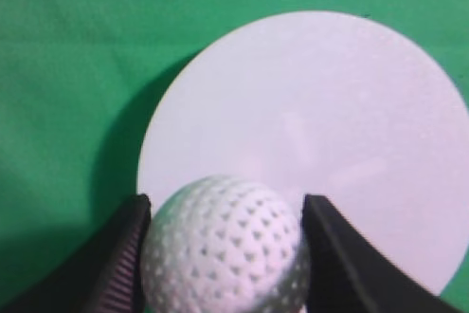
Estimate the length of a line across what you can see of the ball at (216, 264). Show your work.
Physical size ≈ 3.5 cm
Opposite edges: (141, 264), (308, 264)
Apparent size = 308 - 141 = 167 px
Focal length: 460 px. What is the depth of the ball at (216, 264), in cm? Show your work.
Distance = focal length · physical size / apparent size = 460 · 3.5 / 167 = 9.6 cm
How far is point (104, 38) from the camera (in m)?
0.178
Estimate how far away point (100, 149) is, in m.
0.179
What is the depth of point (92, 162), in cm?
18.0
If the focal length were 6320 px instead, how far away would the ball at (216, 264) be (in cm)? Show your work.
Distance = focal length · physical size / apparent size = 6320 · 3.5 / 167 = 132.5 cm
